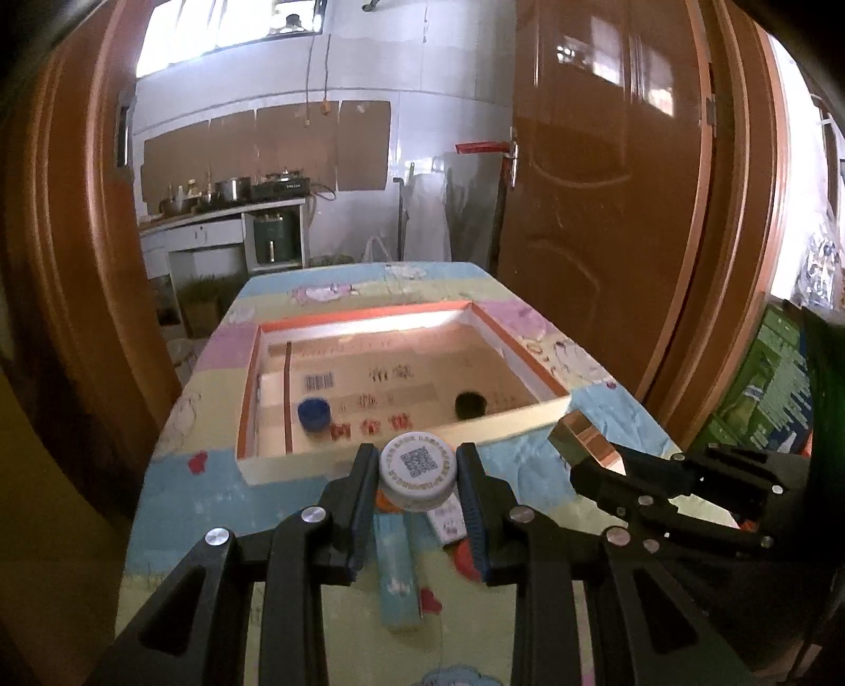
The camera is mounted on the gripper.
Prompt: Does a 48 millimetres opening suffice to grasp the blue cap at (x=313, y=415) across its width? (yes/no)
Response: Yes.

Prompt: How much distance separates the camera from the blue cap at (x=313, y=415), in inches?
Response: 10.8 inches, roughly.

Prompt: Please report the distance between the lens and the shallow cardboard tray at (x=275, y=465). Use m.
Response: I'd estimate 0.216 metres.

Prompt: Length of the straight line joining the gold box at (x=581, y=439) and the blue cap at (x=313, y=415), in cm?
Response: My estimate is 21.5 centimetres.

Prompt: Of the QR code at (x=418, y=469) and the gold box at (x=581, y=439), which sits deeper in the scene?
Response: The gold box is the farther one.

